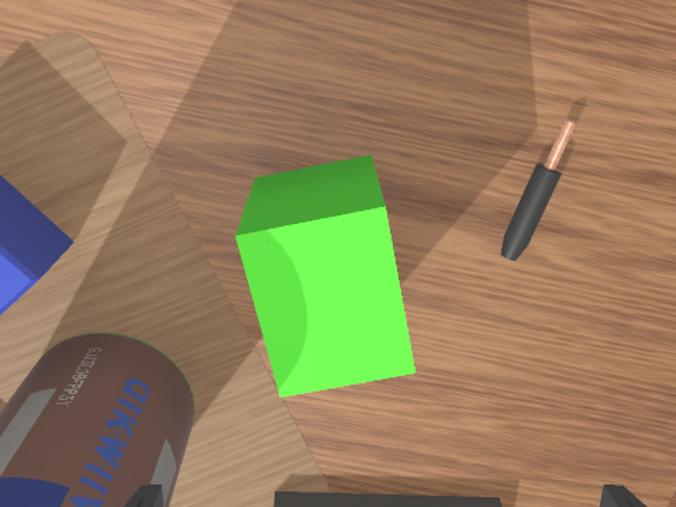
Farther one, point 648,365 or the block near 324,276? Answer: point 648,365
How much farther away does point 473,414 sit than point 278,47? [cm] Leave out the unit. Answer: 5.8
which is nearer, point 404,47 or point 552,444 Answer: point 404,47
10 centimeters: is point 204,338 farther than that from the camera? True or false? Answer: True.
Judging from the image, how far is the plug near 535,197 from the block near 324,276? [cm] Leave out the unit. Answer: 8.9
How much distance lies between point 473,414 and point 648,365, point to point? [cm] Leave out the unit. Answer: 7.3
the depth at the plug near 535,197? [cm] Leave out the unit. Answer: 23.3
